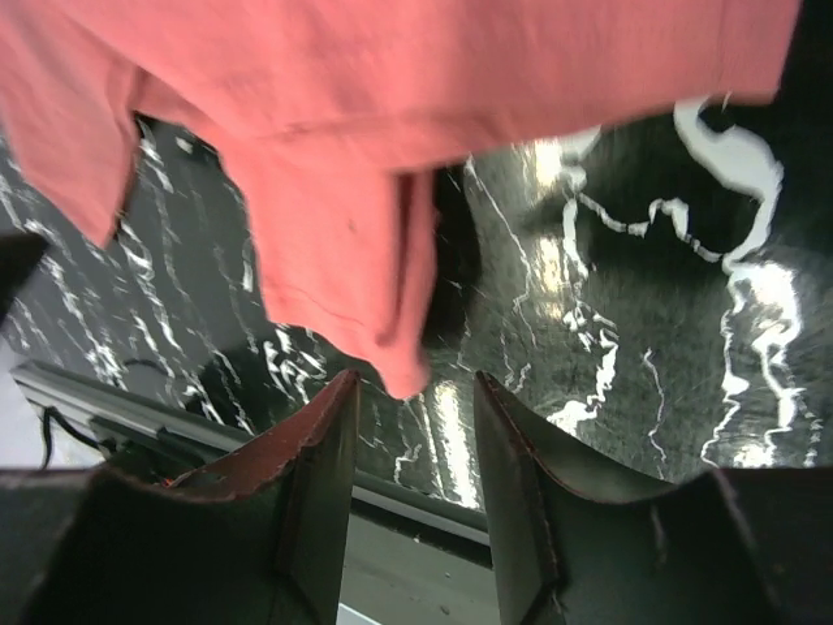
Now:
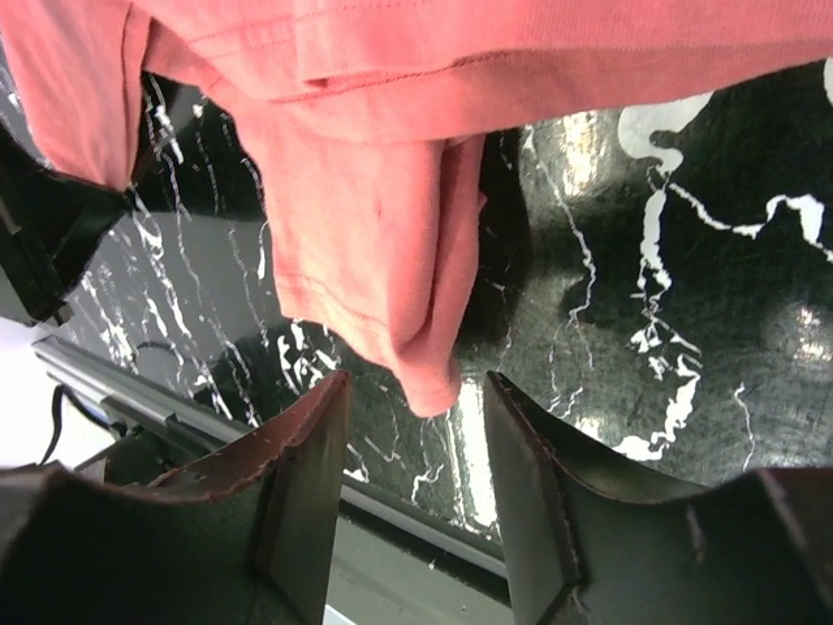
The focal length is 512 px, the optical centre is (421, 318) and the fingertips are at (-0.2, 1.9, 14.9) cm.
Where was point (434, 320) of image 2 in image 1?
[404, 317]
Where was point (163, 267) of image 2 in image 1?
[151, 286]
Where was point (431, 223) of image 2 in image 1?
[396, 236]
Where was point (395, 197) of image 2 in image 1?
[364, 216]
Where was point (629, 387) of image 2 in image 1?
[566, 359]
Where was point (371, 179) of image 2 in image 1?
[343, 201]
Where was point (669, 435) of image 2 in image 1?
[600, 396]
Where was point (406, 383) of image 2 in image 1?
[384, 373]
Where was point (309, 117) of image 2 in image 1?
[287, 152]
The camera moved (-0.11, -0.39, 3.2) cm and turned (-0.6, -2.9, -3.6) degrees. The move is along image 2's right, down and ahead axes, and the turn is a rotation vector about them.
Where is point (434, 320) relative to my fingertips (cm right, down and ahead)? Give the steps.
In image 1: (404, 317)
Lens distortion: small
Corrected for the turn = (404, 317) rotated by (0.6, 2.9, 3.6) degrees = (430, 311)
Disparity in y = 311 − 320 = -9 px, too small to triangulate
Estimated depth ≈ 14.7 cm
Right of the camera = (x − centre x) × depth / focal length = (434 − 421) × 14.7 / 512 = 0.4 cm
Down from the camera = (y − centre y) × depth / focal length = (320 − 318) × 14.7 / 512 = 0.1 cm
From the fingertips = (right, down, depth) − fingertips = (0.4, 0.1, 14.7) − (-0.2, 1.9, 14.9) = (0.6, -1.8, -0.2) cm
Between the fingers? maybe
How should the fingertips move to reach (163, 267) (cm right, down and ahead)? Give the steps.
In image 1: (151, 286)
Lens distortion: small
Corrected for the turn = (151, 286) rotated by (0.6, 2.9, 3.6) degrees = (186, 266)
Disparity in x = 186 − 163 = 23 px
Pixels from centre = 186 − 421 = -235 px
Depth = (focal length × move right − pixels from centre × move ahead) / disparity = (512 × (-0.11) − (-235) × 3.2) / 23 = (-56.32 − (-752)) / 23 = 695.68 / 23 = 30.2 cm
Right of the camera ≈ -15.4 cm
Down from the camera ≈ -3.0 cm
From the fingertips = (right, down, depth) − fingertips = (-15.4, -3.0, 30.2) − (-0.2, 1.9, 14.9) = (-15.2, -4.9, 15.3) cm
Between the fingers? no
